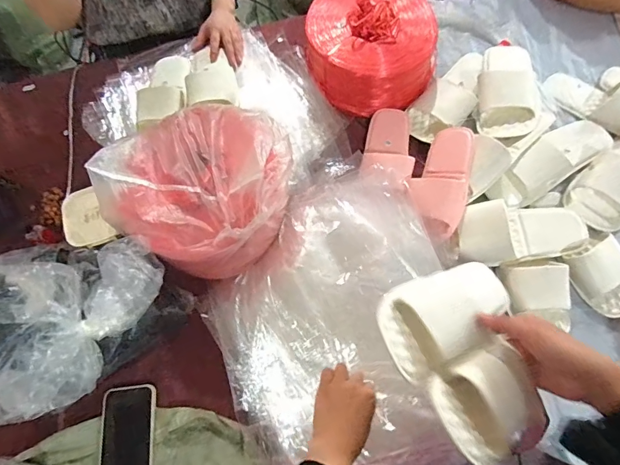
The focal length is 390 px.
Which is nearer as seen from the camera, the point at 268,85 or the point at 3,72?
the point at 268,85

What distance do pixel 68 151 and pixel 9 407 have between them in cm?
49.4

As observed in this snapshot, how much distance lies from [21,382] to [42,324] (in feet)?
0.235

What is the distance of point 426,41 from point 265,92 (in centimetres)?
33.0

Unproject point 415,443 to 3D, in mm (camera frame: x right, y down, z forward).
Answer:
(147, 295, 544)

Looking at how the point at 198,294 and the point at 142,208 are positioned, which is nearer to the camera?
the point at 142,208

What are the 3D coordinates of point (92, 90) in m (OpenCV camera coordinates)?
(-0.460, -0.301, 0.823)

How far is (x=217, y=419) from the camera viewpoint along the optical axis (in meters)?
0.587

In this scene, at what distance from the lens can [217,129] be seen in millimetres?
658

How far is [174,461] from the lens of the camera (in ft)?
1.896

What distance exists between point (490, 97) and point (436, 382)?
0.577 m

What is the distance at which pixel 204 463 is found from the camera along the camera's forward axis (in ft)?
1.877

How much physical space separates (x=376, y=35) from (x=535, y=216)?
1.442ft

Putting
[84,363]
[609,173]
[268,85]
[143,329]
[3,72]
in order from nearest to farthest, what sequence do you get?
[84,363]
[143,329]
[609,173]
[268,85]
[3,72]

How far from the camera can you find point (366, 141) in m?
0.771

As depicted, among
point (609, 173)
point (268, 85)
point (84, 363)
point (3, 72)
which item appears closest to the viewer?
point (84, 363)

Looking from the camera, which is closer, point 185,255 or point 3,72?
point 185,255

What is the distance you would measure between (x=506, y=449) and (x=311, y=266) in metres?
0.362

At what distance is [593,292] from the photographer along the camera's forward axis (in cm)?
63.7

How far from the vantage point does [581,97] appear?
2.529 feet

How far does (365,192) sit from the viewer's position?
68.0 cm

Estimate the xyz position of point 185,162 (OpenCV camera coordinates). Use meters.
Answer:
(-0.200, -0.113, 0.621)

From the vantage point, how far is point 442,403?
39.6cm
